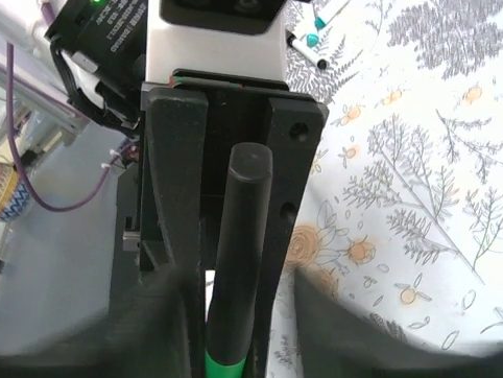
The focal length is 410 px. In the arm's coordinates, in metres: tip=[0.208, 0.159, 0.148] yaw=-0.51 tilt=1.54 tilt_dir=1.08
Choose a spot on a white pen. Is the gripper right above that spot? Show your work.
White pen: pixel (311, 55)
Going straight down, the gripper lands at: (261, 291)
Gap right in the picture: about 0.000 m
Gap up in the picture: about 0.315 m
Picture right, in the arm's axes = (cos(yaw), sin(yaw)) = (cos(-0.51), sin(-0.51)) = (0.873, -0.488)
Picture up, in the arm's axes = (-sin(yaw), cos(yaw)) = (0.488, 0.873)
Move = gap right * picture right + gap up * picture up = 0.000 * (0.873, -0.488) + 0.315 * (0.488, 0.873) = (0.154, 0.275) m
New position = tip + move = (0.208, 0.159) + (0.154, 0.275) = (0.362, 0.434) m
Distance to move = sqrt(0.154^2 + 0.275^2) = 0.315 m
Lined up (within 0.02 m)? 0.315 >= 0.02, so no
